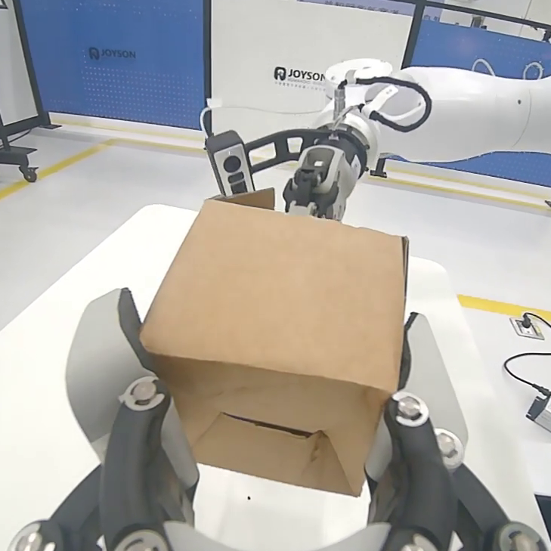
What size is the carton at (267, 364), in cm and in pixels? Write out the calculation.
Physical size: about 9.9 cm
Edges: (243, 473), (300, 216)
Size in the image = sqrt((300 - 243)^2 + (473 - 216)^2) = 263 px
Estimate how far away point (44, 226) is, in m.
1.796
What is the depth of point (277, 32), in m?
2.460
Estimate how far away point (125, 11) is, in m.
2.522
